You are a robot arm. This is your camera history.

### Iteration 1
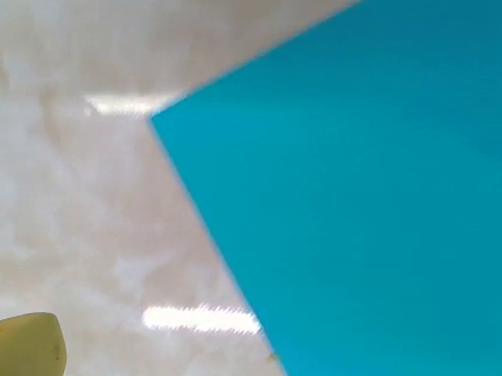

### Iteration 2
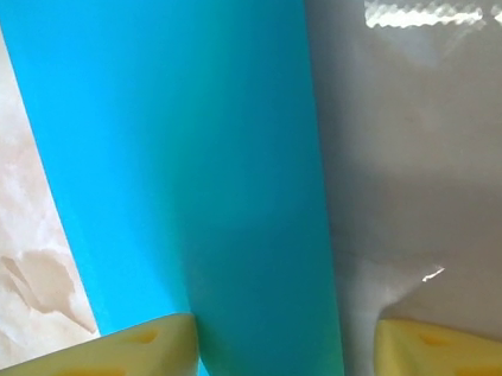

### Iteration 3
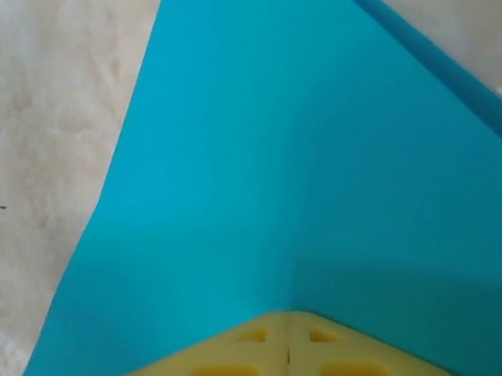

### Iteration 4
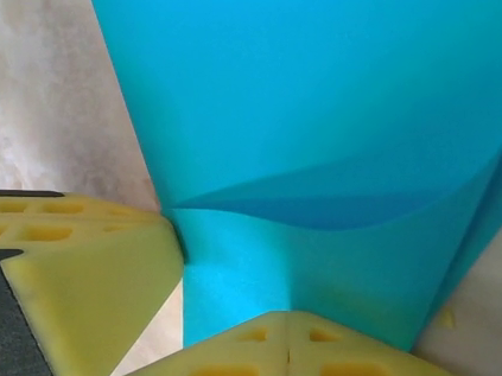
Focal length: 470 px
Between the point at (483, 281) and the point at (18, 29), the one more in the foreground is the point at (483, 281).
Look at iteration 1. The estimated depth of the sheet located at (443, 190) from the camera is 13.3 cm.
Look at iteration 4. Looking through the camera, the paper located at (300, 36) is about 7.2 cm away.
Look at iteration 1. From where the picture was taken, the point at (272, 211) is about 14.8 cm away.
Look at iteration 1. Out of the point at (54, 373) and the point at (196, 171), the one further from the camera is the point at (196, 171).
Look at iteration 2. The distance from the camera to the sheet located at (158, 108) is 8.9 cm.
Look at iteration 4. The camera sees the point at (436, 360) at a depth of 7.1 cm.
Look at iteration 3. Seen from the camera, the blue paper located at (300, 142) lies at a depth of 8.0 cm.
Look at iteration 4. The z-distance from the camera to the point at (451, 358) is 6.9 cm.
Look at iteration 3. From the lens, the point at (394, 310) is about 7.4 cm away.
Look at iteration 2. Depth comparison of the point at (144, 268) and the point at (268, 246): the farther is the point at (144, 268).
